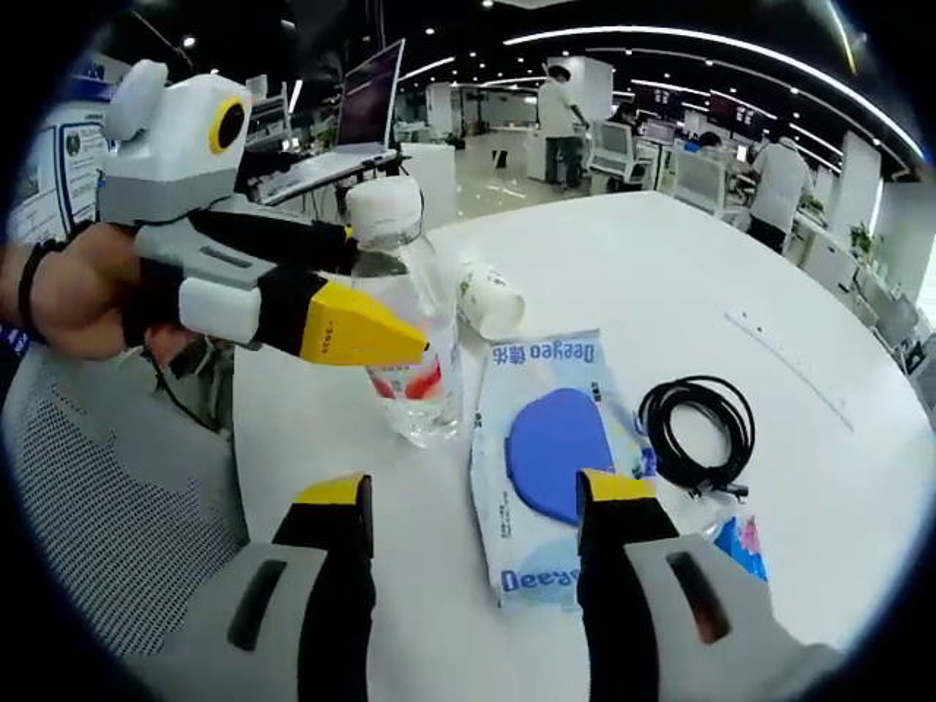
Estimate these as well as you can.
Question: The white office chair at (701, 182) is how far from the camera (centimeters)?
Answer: 153.7

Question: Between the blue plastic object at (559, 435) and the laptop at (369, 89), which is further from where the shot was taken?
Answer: laptop

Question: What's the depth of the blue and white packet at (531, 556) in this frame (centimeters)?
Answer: 14.6

